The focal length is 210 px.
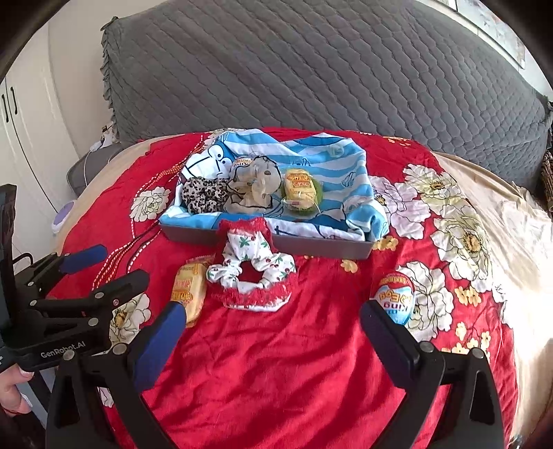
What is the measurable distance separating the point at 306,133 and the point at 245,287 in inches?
17.03

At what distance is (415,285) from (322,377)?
0.16 metres

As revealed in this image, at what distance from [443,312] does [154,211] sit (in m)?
0.48

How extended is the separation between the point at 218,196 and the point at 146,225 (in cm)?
15.4

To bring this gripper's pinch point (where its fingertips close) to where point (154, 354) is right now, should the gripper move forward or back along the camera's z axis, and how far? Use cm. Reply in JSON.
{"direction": "back", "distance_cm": 5.9}

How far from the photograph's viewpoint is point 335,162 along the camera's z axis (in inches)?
14.50

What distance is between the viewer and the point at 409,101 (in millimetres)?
450

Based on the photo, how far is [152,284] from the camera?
0.26 metres

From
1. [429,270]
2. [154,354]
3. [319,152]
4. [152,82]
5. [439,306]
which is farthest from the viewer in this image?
[152,82]

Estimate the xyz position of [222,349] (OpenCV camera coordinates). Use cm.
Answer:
(-5.5, 11.5, 19.9)

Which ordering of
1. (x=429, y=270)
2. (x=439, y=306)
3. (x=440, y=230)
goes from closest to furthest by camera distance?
1. (x=439, y=306)
2. (x=429, y=270)
3. (x=440, y=230)

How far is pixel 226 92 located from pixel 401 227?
599 mm

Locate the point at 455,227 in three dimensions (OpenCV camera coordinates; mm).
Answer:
(301, -24, 260)

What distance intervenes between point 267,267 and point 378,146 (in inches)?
15.91

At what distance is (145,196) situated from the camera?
0.36 metres

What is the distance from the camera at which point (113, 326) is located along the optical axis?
223 millimetres

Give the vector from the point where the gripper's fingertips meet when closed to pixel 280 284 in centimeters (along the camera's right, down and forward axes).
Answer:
(0.5, 1.0, 9.5)

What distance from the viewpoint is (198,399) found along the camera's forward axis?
0.530ft

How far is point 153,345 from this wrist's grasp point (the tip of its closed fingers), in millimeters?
79

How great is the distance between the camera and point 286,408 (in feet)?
0.51

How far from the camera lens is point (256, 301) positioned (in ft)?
0.70

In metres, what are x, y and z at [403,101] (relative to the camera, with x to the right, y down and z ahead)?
(0.394, -0.430, 0.457)

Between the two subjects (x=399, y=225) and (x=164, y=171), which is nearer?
(x=399, y=225)

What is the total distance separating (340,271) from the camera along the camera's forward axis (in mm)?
251

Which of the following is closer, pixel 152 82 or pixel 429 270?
pixel 429 270

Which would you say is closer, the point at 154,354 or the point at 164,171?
the point at 154,354

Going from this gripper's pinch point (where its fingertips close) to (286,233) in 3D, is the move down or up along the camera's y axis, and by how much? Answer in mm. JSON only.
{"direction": "up", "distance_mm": 45}
